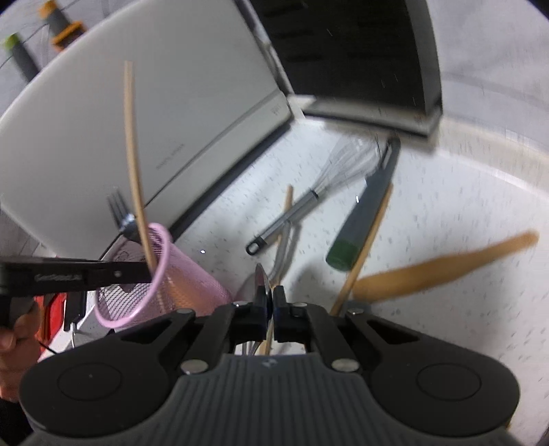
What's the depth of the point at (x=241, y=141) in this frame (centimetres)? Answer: 33.6 cm.
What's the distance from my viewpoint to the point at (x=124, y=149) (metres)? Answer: 0.241 m.
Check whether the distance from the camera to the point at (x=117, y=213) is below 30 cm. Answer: Yes.
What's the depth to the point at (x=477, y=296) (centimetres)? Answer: 14.2 cm.
